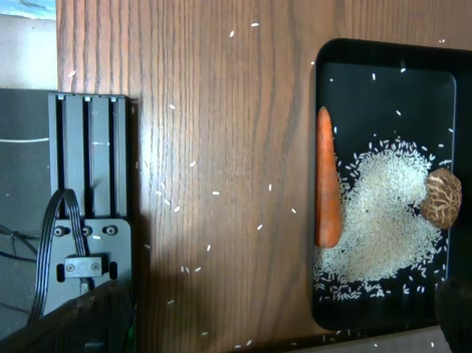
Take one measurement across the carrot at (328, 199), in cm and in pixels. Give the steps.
Physical span ~ 12.6 cm
Edges: (328, 247), (330, 116)
Span in the image = sqrt((330 - 328)**2 + (247 - 116)**2) = 131 px
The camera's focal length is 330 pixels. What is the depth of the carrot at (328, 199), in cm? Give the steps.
Distance = focal length * physical span / span in the image = 330 * 12.6 / 131 = 31.7 cm
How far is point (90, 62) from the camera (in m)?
0.281
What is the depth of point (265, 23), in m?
0.310
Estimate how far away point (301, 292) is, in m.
0.340
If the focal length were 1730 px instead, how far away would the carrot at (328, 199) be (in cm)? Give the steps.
Distance = focal length * physical span / span in the image = 1730 * 12.6 / 131 = 166.4 cm
